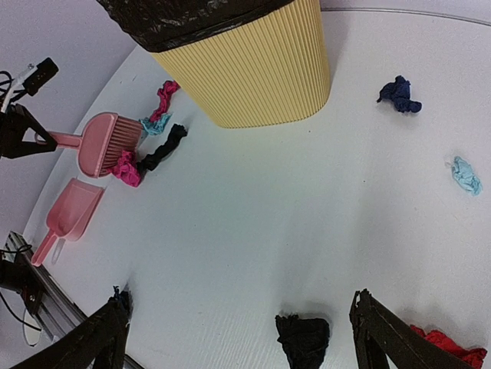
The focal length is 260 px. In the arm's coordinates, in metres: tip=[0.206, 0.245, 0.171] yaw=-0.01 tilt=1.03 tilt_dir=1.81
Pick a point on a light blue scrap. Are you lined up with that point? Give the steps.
Light blue scrap: pixel (462, 172)
Going straight down, the gripper lands at: (305, 317)
Error right in the picture ≈ 0.198 m
Error up in the picture ≈ 0.114 m
Picture right, in the arm's axes = (cos(yaw), sin(yaw)) = (cos(-0.01), sin(-0.01)) = (1.000, -0.010)
Picture up, in the arm's axes = (-sin(yaw), cos(yaw)) = (0.010, 1.000)
Move = error right × picture right + error up × picture up = 0.198 × (1.000, -0.010) + 0.114 × (0.010, 1.000) = (0.199, 0.112) m
New position = tip + move = (0.206, 0.245) + (0.199, 0.112) = (0.405, 0.357) m
Distance to move = √(0.199² + 0.112²) = 0.228 m
Lined up (within 0.02 m)? 0.228 ≥ 0.02, so no
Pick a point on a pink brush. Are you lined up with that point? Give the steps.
Pink brush: pixel (110, 134)
Going straight down, the gripper lands at: (305, 317)
Error right in the picture ≈ -0.265 m
Error up in the picture ≈ 0.265 m
Picture right, in the arm's axes = (cos(yaw), sin(yaw)) = (cos(-0.01), sin(-0.01)) = (1.000, -0.010)
Picture up, in the arm's axes = (-sin(yaw), cos(yaw)) = (0.010, 1.000)
Move = error right × picture right + error up × picture up = -0.265 × (1.000, -0.010) + 0.265 × (0.010, 1.000) = (-0.262, 0.268) m
New position = tip + move = (0.206, 0.245) + (-0.262, 0.268) = (-0.056, 0.513) m
Distance to move = √((-0.262)² + 0.268²) = 0.375 m
Lined up (within 0.02 m)? 0.375 ≥ 0.02, so no
